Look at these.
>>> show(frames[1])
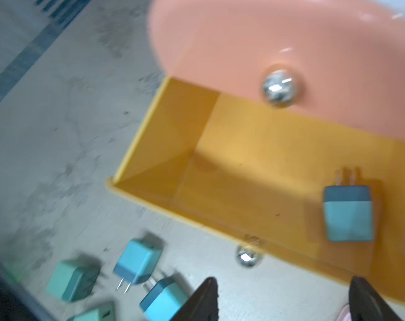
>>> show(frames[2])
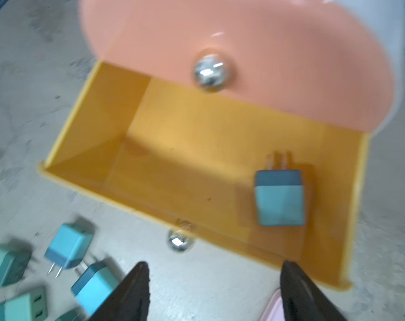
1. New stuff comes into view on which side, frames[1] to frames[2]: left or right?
right
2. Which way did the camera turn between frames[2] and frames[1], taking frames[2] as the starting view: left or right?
left
